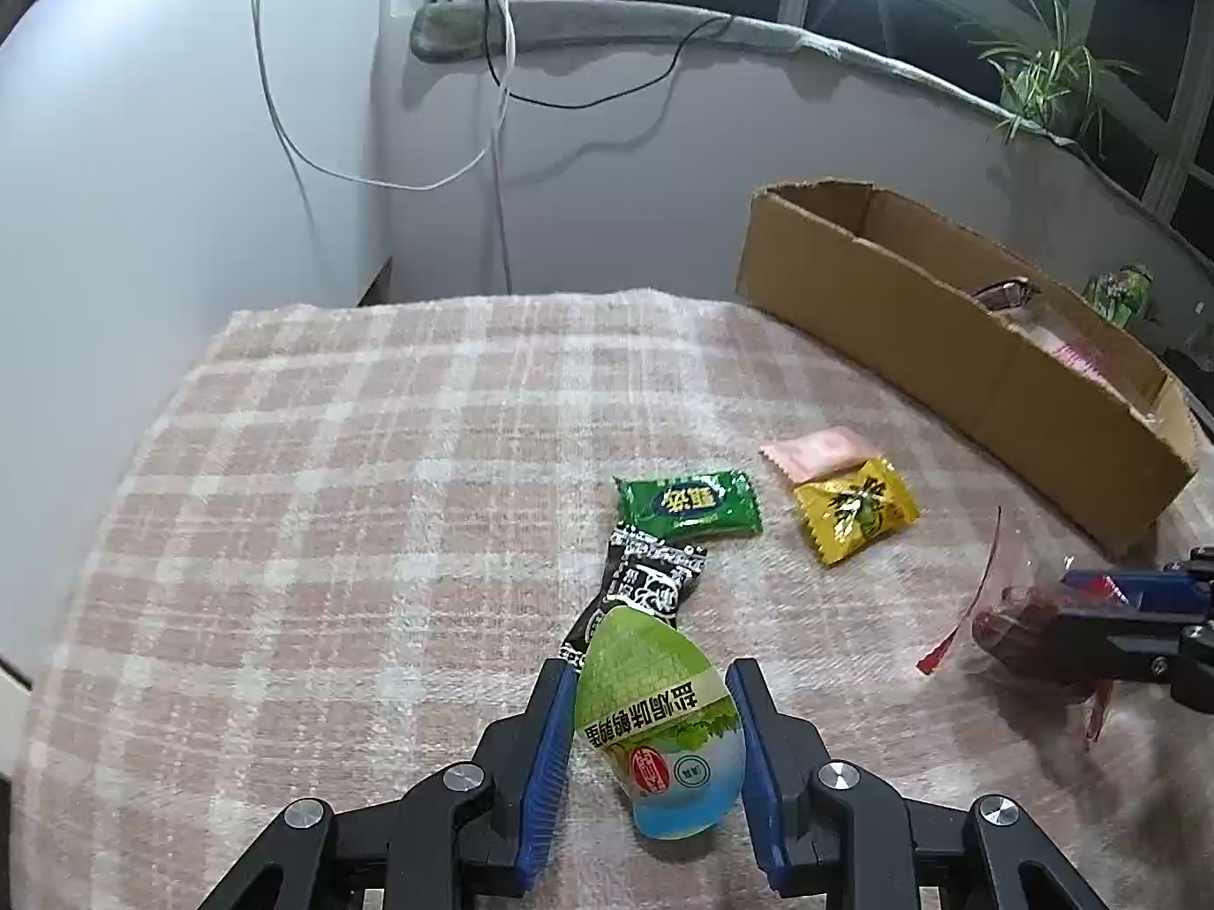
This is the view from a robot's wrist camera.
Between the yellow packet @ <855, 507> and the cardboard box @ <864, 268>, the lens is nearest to the yellow packet.
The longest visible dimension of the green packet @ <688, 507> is 0.045 meters.
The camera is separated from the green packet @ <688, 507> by 0.169 meters.
